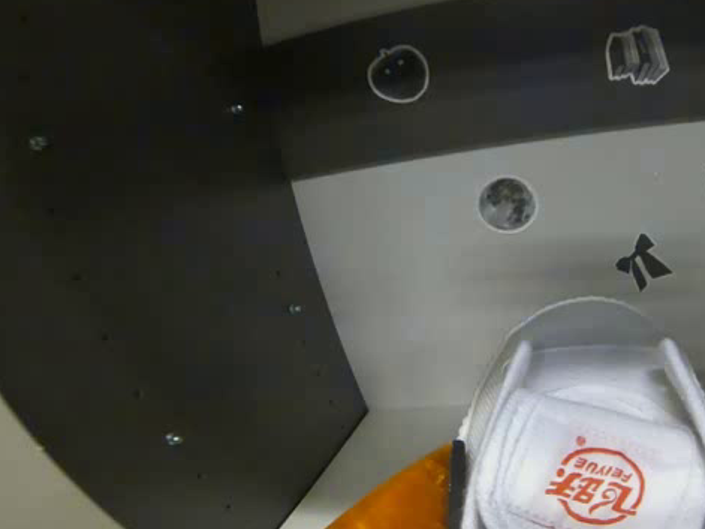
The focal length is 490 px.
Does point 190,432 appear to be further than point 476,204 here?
No

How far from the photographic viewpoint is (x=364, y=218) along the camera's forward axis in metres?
0.340

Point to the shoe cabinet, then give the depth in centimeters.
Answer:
(108, 189), 19.4 centimeters

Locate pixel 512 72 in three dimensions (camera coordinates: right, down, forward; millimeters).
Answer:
(95, -138, 268)

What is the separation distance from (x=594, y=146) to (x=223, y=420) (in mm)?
292

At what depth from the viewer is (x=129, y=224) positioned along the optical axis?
0.676ft

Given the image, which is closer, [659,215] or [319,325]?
[659,215]

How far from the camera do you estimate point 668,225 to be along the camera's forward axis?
273 mm

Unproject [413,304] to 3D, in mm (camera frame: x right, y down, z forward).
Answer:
(45, 35, 357)

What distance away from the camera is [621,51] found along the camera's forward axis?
239 mm

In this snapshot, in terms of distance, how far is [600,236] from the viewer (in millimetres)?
292

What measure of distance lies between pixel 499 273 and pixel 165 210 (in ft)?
0.734

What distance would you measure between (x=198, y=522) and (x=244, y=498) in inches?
1.75

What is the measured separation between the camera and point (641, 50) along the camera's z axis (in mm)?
234

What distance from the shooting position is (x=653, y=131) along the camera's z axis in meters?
0.252

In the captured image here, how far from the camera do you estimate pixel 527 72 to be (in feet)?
0.868

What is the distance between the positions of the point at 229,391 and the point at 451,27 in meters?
0.281
